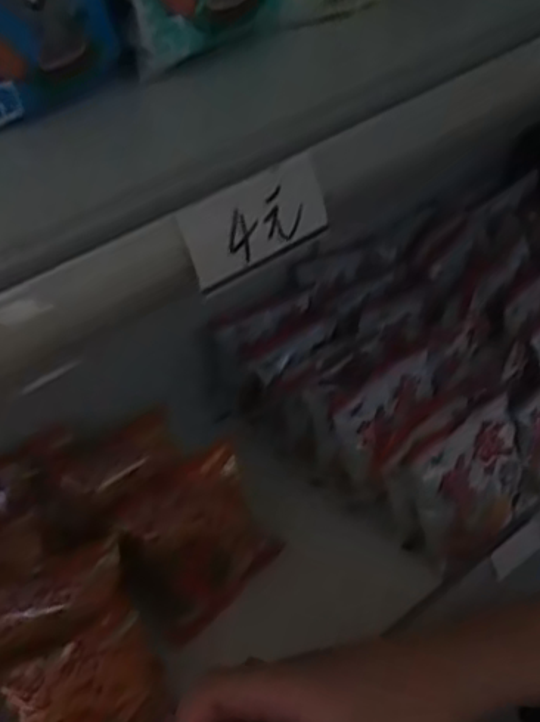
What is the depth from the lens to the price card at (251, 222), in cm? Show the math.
Edges: (187, 252), (322, 190)
Physical span across the view ≈ 6.5 cm
Span in the image = √((322 - 187)² + (252 - 190)²) = 149 px
Focal length ≈ 860 px
Distance = focal length × physical span / span in the image = 860 × 6.5 / 149 = 37.5 cm
